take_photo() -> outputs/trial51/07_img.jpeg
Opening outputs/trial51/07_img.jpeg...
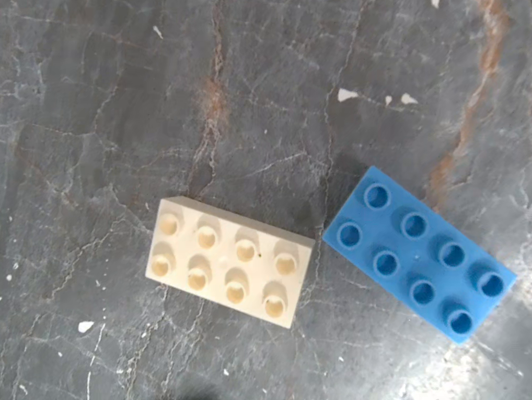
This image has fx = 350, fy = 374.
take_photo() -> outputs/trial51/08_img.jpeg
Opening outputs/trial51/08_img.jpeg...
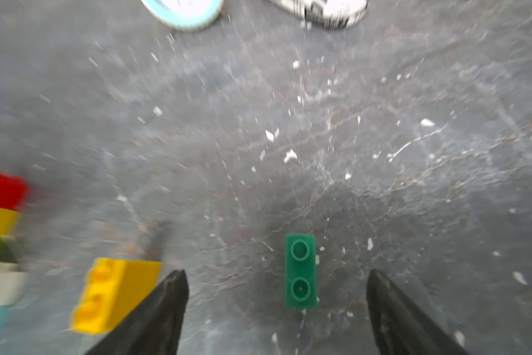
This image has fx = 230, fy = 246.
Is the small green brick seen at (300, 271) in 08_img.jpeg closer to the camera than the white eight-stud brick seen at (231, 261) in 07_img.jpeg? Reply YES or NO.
YES
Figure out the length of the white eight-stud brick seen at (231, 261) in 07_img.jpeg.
around 63mm
